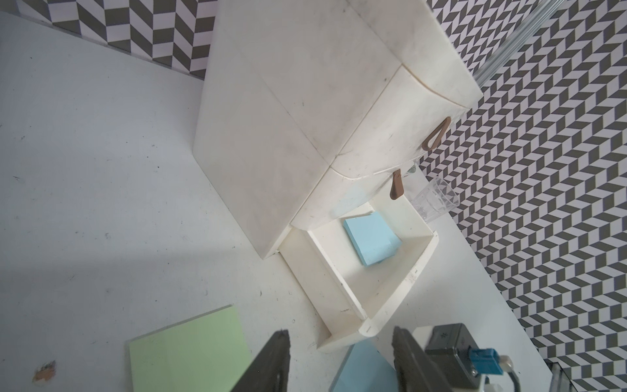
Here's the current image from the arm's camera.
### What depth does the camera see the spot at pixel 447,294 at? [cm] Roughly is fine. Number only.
45

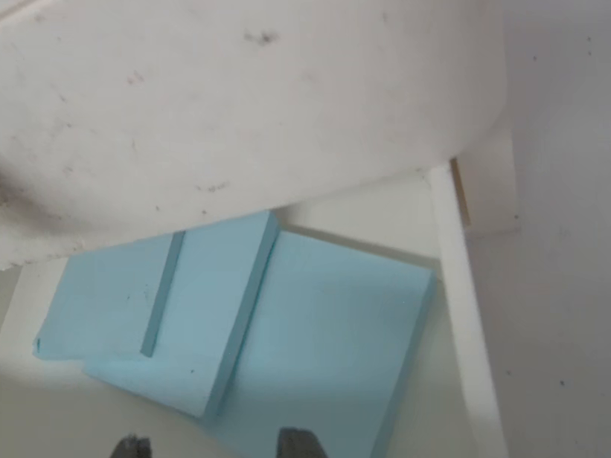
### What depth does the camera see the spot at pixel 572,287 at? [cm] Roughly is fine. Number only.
19

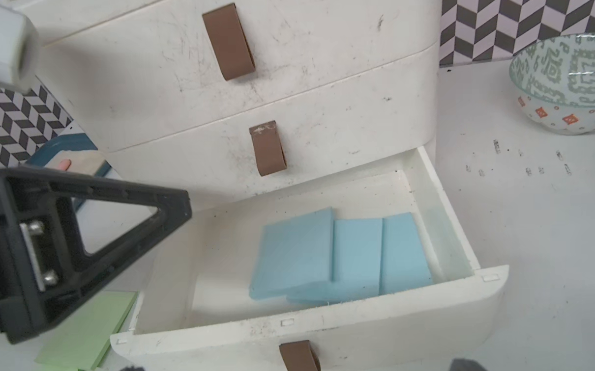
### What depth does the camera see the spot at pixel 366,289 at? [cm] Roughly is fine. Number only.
27

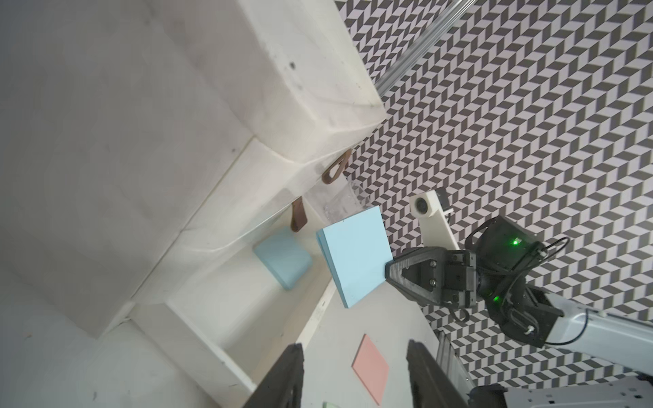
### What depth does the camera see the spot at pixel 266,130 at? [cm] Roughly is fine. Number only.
9

